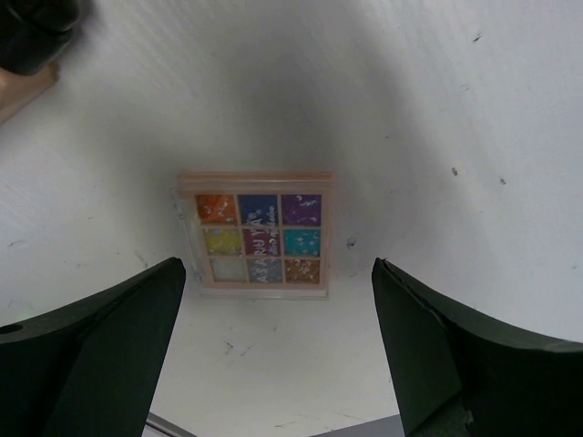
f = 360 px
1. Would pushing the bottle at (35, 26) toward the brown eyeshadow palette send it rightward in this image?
yes
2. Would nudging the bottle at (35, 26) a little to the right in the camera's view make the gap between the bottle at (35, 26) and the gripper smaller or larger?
smaller
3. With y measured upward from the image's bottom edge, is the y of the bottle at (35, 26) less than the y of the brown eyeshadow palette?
no
